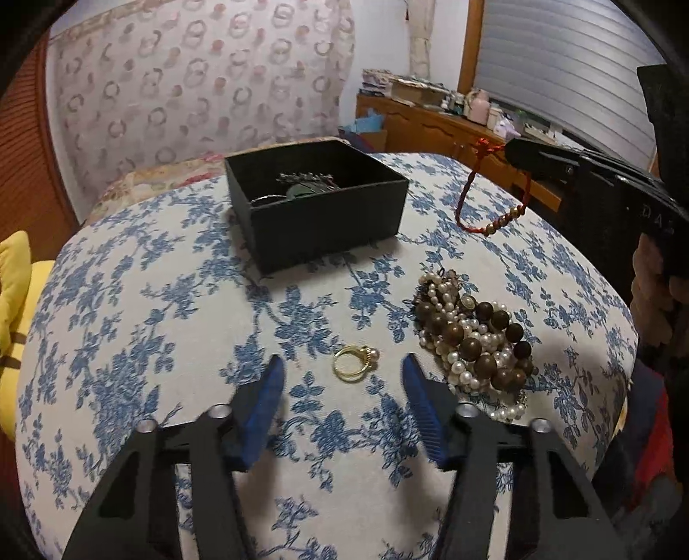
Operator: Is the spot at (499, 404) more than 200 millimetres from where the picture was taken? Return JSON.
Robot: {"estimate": false}
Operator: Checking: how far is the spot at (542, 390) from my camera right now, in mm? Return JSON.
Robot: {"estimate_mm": 138}
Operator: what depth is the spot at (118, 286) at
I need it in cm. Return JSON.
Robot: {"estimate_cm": 17.1}
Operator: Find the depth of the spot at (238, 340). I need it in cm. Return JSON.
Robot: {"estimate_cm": 15.2}
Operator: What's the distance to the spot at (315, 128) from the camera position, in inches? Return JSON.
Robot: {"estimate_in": 73.8}
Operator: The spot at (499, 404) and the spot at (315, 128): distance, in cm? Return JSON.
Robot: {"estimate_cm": 227.5}
